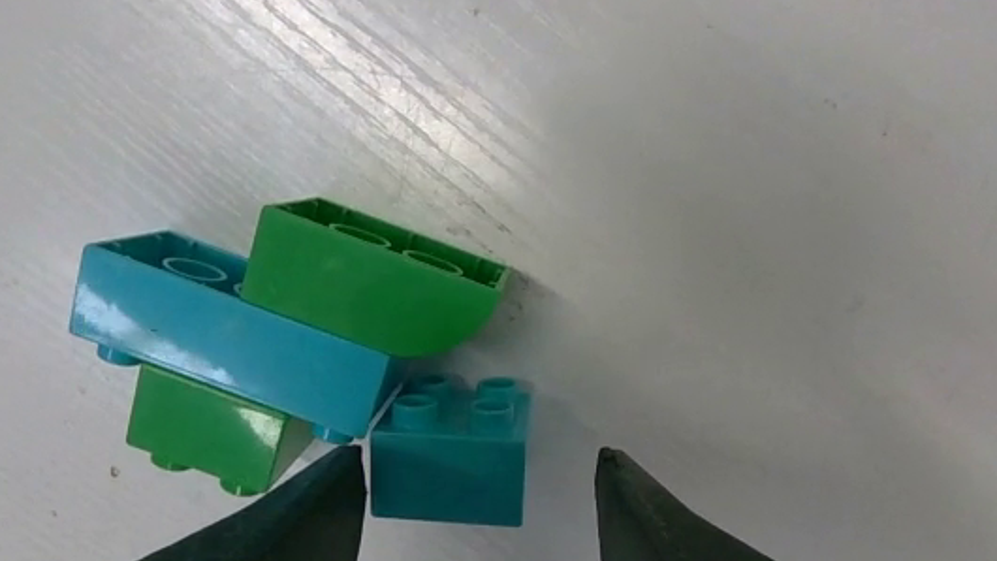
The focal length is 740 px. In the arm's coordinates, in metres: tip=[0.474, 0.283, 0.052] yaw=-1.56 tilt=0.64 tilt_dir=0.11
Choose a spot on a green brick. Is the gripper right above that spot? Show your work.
Green brick: at (194, 426)
Going straight down, the gripper lands at: (476, 464)
Gap right in the image: about -0.057 m
Gap up in the image: about 0.008 m
Image right, in the arm's axes = (cos(yaw), sin(yaw)) = (cos(-1.56), sin(-1.56)) = (0.011, -1.000)
Image up, in the arm's axes = (-sin(yaw), cos(yaw)) = (1.000, 0.011)
Move = gap right * image right + gap up * image up = -0.057 * (0.011, -1.000) + 0.008 * (1.000, 0.011) = (0.007, 0.057) m
New position = tip + move = (0.474, 0.283) + (0.007, 0.057) = (0.481, 0.340) m
Length of the move = sqrt(0.007^2 + 0.057^2) = 0.057 m
Lined up (within 0.02 m)? 0.057 >= 0.02, so no
